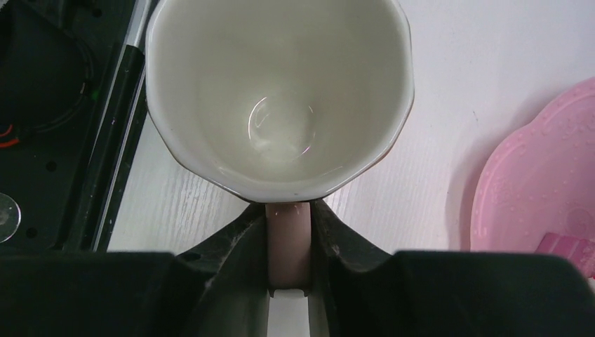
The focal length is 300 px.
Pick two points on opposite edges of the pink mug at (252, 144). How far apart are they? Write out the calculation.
Real size ~ 6.6 cm
Opposite edges: (166, 144), (393, 144)
Size in the image = 393 - 166 = 227 px
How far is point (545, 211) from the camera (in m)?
0.205
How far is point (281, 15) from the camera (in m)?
0.110
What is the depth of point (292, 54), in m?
0.123
